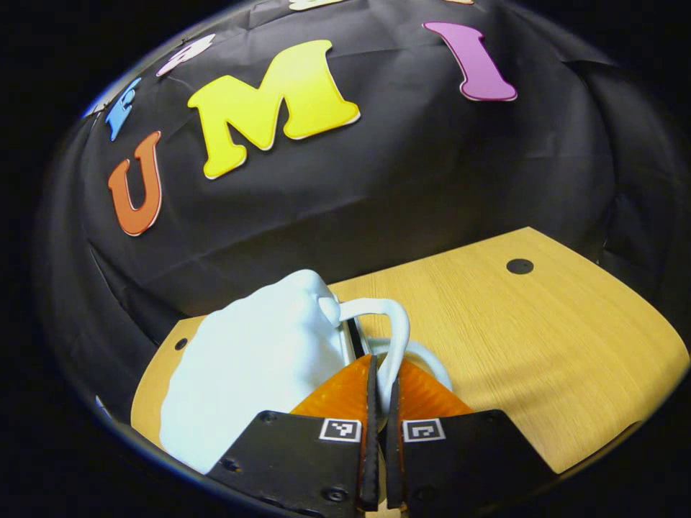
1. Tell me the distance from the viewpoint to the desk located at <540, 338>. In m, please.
0.191 m
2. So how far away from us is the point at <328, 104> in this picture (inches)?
12.8 in
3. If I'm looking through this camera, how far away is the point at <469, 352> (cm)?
23.0 cm
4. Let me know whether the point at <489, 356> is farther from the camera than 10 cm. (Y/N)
Y
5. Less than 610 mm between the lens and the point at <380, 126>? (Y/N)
Y
